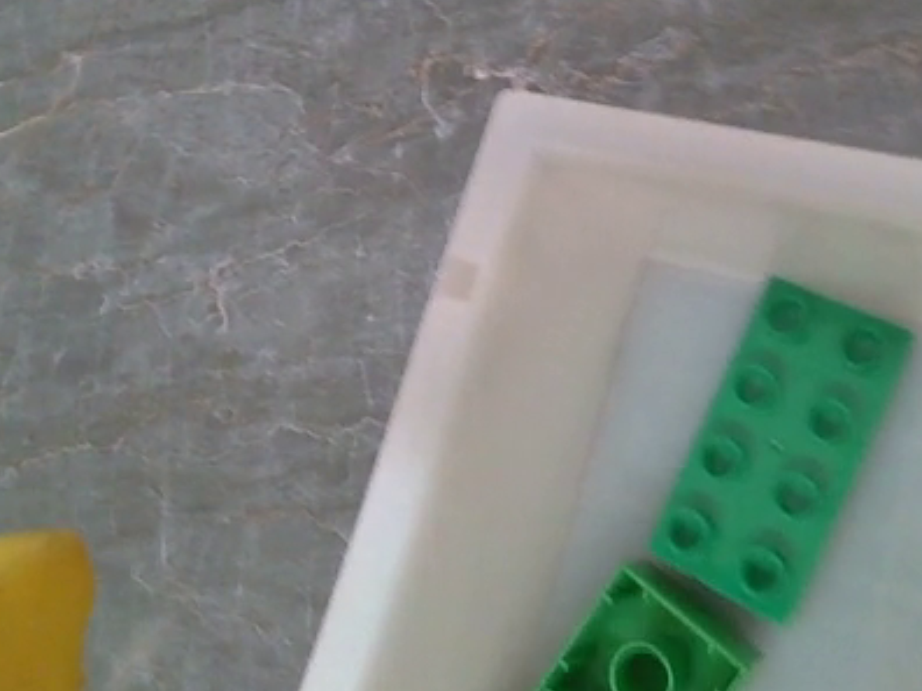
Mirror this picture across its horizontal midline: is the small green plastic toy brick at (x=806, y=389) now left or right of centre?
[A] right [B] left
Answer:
[A] right
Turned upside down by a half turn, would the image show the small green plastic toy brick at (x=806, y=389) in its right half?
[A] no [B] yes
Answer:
[A] no
